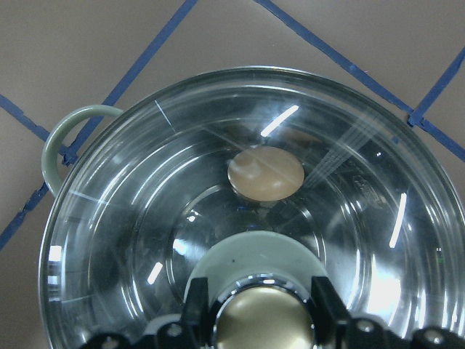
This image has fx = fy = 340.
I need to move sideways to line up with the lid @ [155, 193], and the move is 7.1 centimetres to the left.
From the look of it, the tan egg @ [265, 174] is 26.2 centimetres from the camera.
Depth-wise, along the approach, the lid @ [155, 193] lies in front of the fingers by 10.0 centimetres.
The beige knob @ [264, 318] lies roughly 2.8 centimetres from the fingertips.
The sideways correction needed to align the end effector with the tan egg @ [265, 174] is 1.2 centimetres to the right.
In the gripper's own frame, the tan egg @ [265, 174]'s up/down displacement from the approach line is 4.6 centimetres up.
